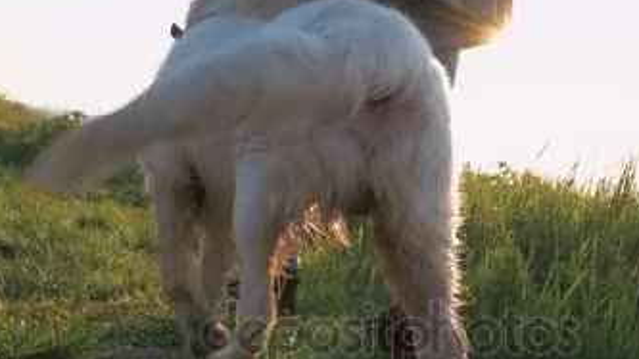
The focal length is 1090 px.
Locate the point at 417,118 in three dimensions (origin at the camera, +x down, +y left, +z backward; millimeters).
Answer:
(-158, -251, -2804)

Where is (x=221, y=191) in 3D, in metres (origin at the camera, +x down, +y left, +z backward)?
(0.04, 0.32, -3.61)

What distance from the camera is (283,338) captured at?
4075mm

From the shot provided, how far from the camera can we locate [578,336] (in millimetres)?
3724

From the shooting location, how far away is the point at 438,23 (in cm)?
407

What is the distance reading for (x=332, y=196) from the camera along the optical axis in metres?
2.88

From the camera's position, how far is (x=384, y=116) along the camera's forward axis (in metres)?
2.79

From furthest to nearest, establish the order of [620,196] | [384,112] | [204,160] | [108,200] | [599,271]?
[108,200] > [620,196] > [599,271] > [204,160] > [384,112]

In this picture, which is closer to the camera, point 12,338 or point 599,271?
point 12,338

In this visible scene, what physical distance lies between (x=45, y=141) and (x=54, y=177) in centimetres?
766

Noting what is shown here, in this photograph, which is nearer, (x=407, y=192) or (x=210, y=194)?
(x=407, y=192)

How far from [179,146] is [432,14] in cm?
109

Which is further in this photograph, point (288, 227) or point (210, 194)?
point (210, 194)

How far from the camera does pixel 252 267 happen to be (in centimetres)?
300

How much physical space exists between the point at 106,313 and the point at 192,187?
83cm

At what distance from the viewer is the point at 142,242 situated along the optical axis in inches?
248

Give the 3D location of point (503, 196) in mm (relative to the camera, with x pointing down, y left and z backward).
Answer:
(90, -964, -5684)

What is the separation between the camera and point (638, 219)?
4937 millimetres

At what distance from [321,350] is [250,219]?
123 cm

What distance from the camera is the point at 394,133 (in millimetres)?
2793

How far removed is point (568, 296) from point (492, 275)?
0.36m

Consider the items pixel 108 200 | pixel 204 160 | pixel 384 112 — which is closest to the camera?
pixel 384 112

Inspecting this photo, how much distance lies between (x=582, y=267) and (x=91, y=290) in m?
2.06
